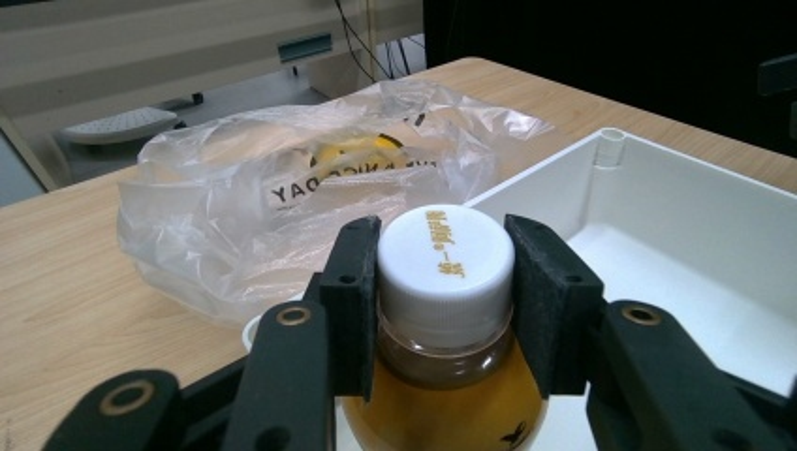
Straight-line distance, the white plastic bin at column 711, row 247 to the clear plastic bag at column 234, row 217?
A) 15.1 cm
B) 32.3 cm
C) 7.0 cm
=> B
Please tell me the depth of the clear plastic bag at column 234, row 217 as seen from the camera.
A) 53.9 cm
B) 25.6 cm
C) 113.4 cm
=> B
